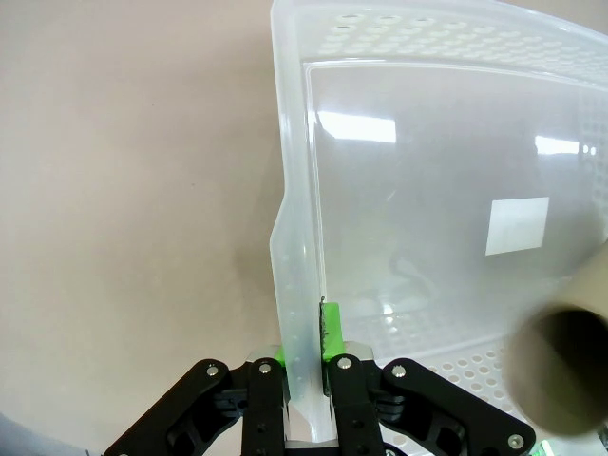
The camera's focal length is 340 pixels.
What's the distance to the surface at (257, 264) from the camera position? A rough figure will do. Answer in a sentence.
From the lens, the surface at (257, 264) is about 206 mm away.
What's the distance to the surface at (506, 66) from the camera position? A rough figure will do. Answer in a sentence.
From the lens, the surface at (506, 66) is about 160 mm away.
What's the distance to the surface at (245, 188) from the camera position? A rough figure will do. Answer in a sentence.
From the lens, the surface at (245, 188) is about 190 mm away.
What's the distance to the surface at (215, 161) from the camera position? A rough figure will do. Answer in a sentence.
From the lens, the surface at (215, 161) is about 185 mm away.
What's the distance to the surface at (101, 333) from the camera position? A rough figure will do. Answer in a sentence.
From the lens, the surface at (101, 333) is about 225 mm away.
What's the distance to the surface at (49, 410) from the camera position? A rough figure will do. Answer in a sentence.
From the lens, the surface at (49, 410) is about 270 mm away.
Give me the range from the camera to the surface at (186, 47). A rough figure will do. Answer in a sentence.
The surface at (186, 47) sits 162 mm from the camera.
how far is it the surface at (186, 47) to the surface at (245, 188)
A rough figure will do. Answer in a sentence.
The surface at (186, 47) and the surface at (245, 188) are 87 mm apart.
